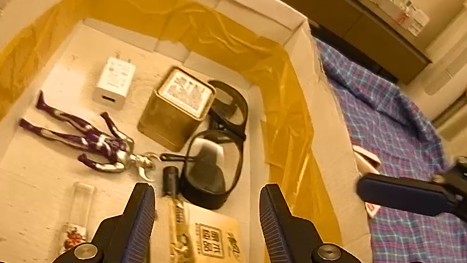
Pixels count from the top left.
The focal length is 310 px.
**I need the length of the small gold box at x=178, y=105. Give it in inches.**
2.6 in.

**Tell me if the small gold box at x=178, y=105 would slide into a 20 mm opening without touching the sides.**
No.

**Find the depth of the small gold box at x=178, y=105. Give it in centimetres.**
24.9 cm.

